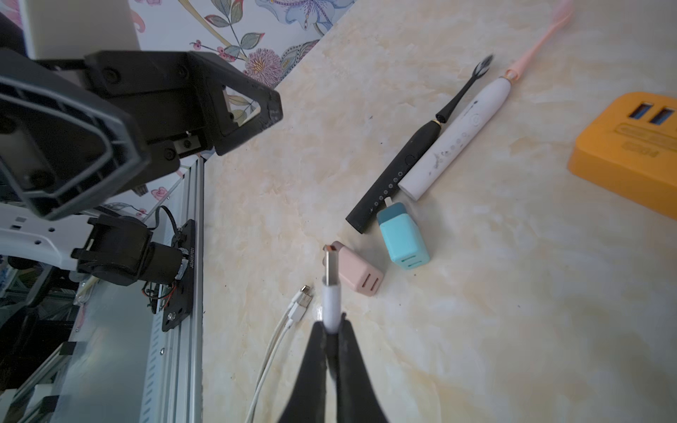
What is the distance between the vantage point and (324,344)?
81mm

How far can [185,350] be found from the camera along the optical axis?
1.148 feet

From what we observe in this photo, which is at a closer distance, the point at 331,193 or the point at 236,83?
the point at 236,83

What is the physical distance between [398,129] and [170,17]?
512mm

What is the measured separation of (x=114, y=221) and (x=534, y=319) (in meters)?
0.495

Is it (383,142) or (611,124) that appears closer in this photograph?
(611,124)

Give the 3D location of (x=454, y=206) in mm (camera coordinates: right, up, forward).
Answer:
(113, -2, 215)

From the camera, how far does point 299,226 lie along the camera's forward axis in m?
0.320

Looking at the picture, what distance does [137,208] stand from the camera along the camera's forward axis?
67.4 centimetres

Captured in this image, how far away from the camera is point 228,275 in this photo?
367mm

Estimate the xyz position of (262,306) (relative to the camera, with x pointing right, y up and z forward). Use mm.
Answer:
(-87, -123, 302)

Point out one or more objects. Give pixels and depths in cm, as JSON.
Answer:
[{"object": "pink adapter", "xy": [357, 268], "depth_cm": 20.1}, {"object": "table", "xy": [476, 311], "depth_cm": 17.7}, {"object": "USB plug", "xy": [330, 268], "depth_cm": 9.0}, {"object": "black toothbrush", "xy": [397, 171], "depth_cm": 24.1}, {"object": "teal adapter", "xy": [402, 238], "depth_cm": 18.8}, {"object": "white toothbrush", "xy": [457, 140], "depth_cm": 22.1}]

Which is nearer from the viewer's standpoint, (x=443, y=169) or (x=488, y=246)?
(x=488, y=246)

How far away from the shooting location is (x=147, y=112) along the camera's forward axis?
0.446 feet

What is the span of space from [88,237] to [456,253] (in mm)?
456

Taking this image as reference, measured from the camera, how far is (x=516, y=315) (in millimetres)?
164

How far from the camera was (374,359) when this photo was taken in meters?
0.204

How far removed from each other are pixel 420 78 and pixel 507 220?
0.646 ft
